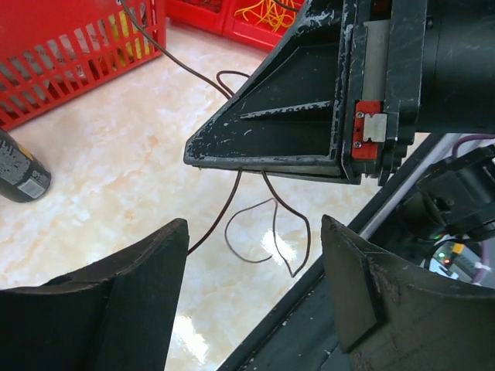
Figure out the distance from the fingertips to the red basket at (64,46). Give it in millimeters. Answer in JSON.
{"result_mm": 368}
